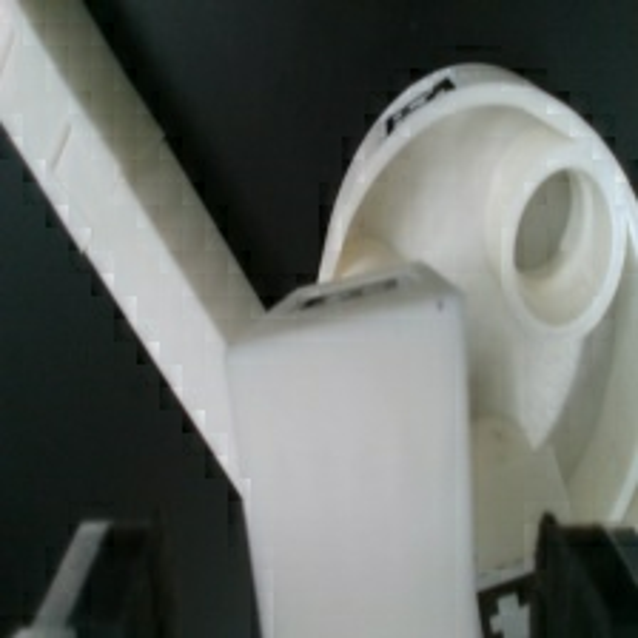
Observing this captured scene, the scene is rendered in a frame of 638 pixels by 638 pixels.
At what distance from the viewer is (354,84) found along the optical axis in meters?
0.15

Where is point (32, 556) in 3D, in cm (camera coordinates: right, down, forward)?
(-13.6, 6.4, 21.1)

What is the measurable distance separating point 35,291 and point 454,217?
161 millimetres

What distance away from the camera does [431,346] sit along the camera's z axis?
64 mm

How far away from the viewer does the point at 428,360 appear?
0.213ft

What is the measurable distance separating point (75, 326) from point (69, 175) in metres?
0.06

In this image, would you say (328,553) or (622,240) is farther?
(622,240)

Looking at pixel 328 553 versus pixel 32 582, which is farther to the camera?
pixel 32 582

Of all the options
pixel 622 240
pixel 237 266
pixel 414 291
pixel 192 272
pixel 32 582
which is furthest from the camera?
pixel 32 582

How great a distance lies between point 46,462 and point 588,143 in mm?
215

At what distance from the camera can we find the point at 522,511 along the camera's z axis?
0.13m

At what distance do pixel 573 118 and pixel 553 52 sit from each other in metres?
0.03

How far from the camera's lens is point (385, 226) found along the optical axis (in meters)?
0.15

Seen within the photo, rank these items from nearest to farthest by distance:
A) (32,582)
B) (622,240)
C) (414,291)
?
(414,291) < (622,240) < (32,582)

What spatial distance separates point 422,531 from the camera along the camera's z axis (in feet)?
0.23

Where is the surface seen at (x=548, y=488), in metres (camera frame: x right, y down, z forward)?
(0.065, 0.029, 0.131)

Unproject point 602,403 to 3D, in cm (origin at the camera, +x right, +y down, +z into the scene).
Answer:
(9.4, 1.7, 15.2)

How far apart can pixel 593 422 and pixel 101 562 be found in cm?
15.1

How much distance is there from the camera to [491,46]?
141 mm

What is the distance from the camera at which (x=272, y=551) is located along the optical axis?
75mm

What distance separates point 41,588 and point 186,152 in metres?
0.15

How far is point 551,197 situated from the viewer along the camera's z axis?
0.470 ft
